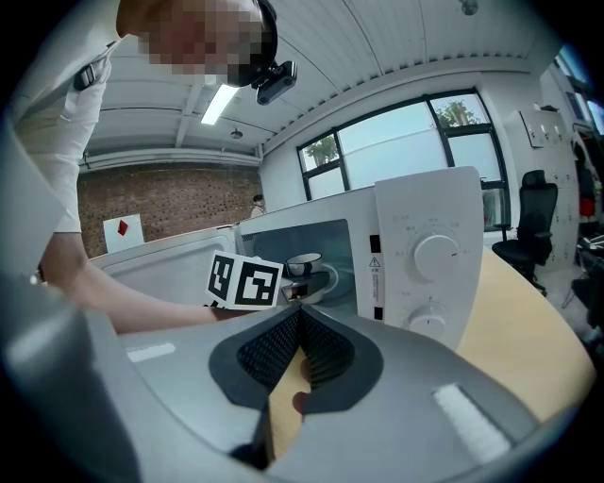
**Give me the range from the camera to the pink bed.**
Can't see any pink bed

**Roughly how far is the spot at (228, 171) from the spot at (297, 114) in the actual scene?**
1.82 metres

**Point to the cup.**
(304, 268)

